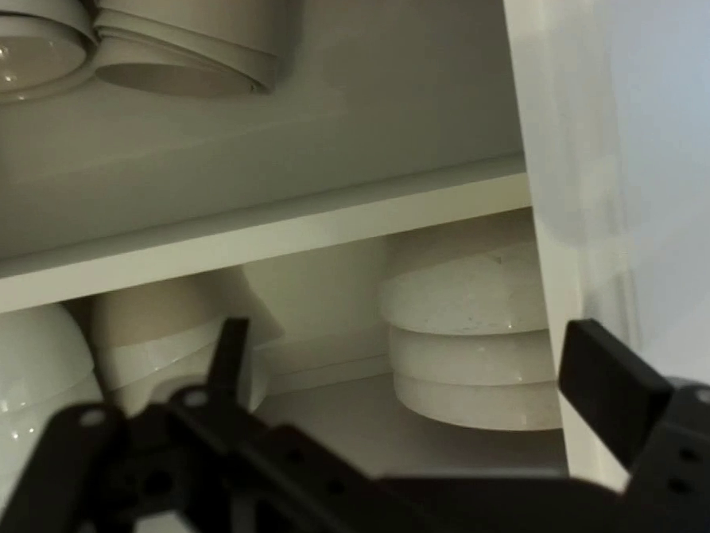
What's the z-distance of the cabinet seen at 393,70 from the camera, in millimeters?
It's roughly 574 mm from the lens.
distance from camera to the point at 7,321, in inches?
Approximately 14.2 in.
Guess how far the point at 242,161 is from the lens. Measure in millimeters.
About 573 mm.
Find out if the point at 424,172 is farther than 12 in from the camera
Yes.
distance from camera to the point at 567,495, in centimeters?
It's about 9.5 cm away.
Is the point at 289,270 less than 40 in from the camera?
Yes.
